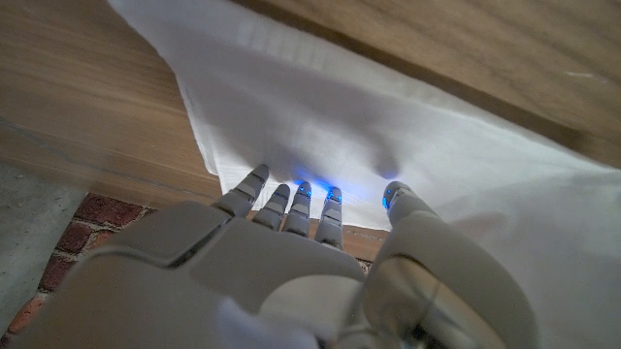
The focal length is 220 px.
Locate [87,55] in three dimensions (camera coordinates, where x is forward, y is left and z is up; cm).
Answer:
(11.7, 12.3, 6.3)

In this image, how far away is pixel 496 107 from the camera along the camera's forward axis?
0.307 ft

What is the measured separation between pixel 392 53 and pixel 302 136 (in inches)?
2.56

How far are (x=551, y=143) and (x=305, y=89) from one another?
120mm

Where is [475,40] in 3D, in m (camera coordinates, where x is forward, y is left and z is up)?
(0.073, -0.055, 0.045)

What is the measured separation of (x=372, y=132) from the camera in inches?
4.49

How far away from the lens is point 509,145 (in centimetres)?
10.2

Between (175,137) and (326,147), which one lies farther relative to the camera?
(175,137)

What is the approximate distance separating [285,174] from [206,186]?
0.158 metres

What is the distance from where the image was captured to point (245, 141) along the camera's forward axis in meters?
0.151

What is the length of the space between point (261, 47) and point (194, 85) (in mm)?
53

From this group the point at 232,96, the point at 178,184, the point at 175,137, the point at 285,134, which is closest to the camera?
the point at 232,96

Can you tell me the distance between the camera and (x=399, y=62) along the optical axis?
85mm

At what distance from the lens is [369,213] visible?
0.237m

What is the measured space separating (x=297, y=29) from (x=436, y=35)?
0.162 feet

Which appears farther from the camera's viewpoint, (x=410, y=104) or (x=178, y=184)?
(x=178, y=184)

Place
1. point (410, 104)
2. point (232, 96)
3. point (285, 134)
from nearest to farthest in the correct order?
point (410, 104) → point (232, 96) → point (285, 134)

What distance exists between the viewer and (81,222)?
49.2cm

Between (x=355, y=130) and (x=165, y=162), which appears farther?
(x=165, y=162)

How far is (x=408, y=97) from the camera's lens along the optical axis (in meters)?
0.090

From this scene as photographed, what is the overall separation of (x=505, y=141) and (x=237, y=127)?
0.145 m

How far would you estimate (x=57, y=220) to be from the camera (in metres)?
0.514

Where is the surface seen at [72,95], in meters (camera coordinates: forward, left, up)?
(0.155, 0.174, 0.058)
